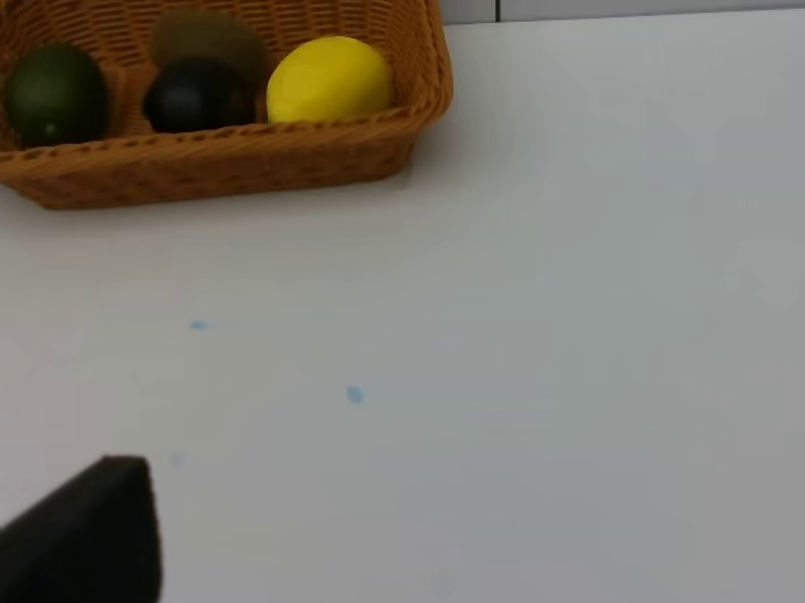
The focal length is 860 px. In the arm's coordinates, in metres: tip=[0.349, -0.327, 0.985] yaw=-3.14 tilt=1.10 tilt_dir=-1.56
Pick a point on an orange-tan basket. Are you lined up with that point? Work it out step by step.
Orange-tan basket: pixel (216, 159)
Spot straight below the gripper: below the image
Error right in the image: about -0.142 m
Error up in the image: about 0.311 m
Image right, in the arm's axes = (cos(yaw), sin(yaw)) = (cos(-3.14), sin(-3.14)) = (-1.000, -0.002)
Image up, in the arm's axes = (-sin(yaw), cos(yaw)) = (0.002, -1.000)
Move = error right * image right + error up * image up = -0.142 * (-1.000, -0.002) + 0.311 * (0.002, -1.000) = (0.143, -0.311) m
Goal = tip + move = (0.349, -0.327) + (0.143, -0.311) = (0.492, -0.638) m
Distance to move = sqrt(0.143^2 + (-0.311)^2) = 0.342 m
Lined up (within 0.02 m)? 0.342 >= 0.02, so no
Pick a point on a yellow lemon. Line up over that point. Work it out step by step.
Yellow lemon: pixel (329, 81)
Spot straight below the gripper: below the image
Error right in the image: about -0.082 m
Error up in the image: about 0.367 m
Image right, in the arm's axes = (cos(yaw), sin(yaw)) = (cos(-3.14), sin(-3.14)) = (-1.000, -0.002)
Image up, in the arm's axes = (-sin(yaw), cos(yaw)) = (0.002, -1.000)
Move = error right * image right + error up * image up = -0.082 * (-1.000, -0.002) + 0.367 * (0.002, -1.000) = (0.083, -0.367) m
Goal = tip + move = (0.349, -0.327) + (0.083, -0.367) = (0.432, -0.694) m
Distance to move = sqrt(0.083^2 + (-0.367)^2) = 0.376 m
Already lined up (within 0.02 m)? 0.376 >= 0.02, so no
